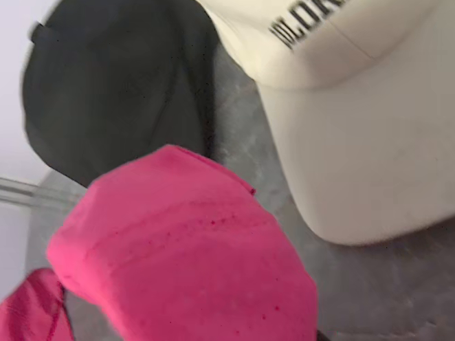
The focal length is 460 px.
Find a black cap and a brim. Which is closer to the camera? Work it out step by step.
Black cap: pixel (118, 70), depth ≈ 34.5 cm
Brim: pixel (403, 144), depth ≈ 20.9 cm
Depths: 20.9 < 34.5
Answer: brim
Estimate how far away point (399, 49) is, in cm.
20.9
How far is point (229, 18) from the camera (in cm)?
25.1
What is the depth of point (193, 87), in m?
0.362
